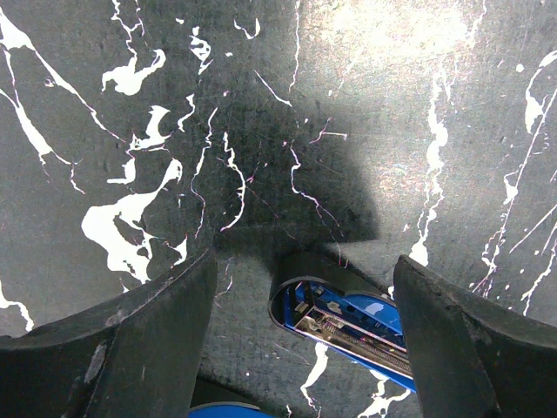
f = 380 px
1. closest to cam between point x=388, y=192 and point x=195, y=315?
point x=195, y=315
2. Estimate the camera's range to point x=117, y=196. (in inches)
5.8 in
3. How far from the camera would you say point x=3, y=66 is in inches?
5.0 in
